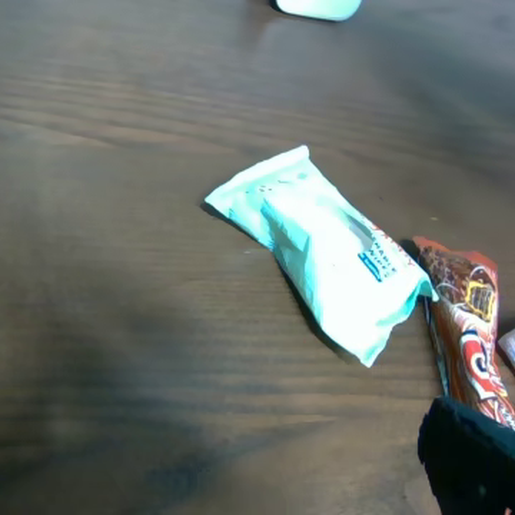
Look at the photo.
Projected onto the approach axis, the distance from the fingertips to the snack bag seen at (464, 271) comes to fifteen centimetres.
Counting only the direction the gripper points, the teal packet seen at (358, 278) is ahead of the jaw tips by thirteen centimetres.
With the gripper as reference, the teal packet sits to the right.
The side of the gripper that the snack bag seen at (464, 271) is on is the right.
